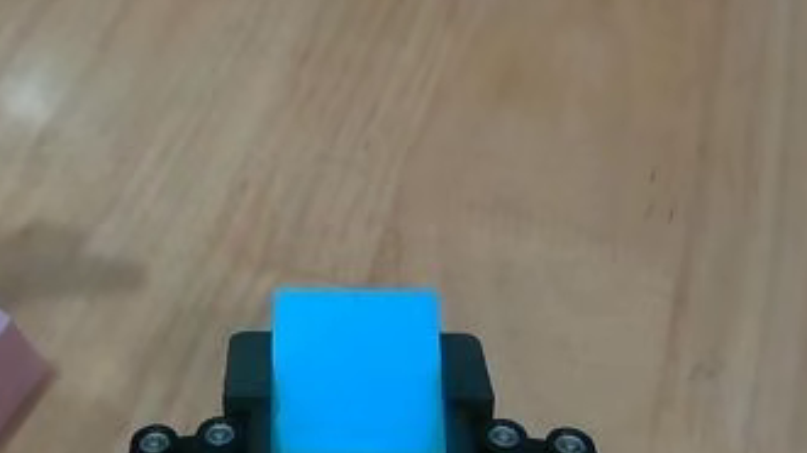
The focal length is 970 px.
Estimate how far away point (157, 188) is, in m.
0.279
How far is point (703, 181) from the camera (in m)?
0.263
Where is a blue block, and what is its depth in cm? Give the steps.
Position in the image: (357, 351)
Edge pixels: (274, 386), (440, 386)
Apparent size = 440 - 274 = 166 px
Physical size ≈ 2.6 cm
Distance from the camera = focal length · physical size / apparent size = 970 · 2.6 / 166 = 15.2 cm
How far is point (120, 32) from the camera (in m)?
0.320
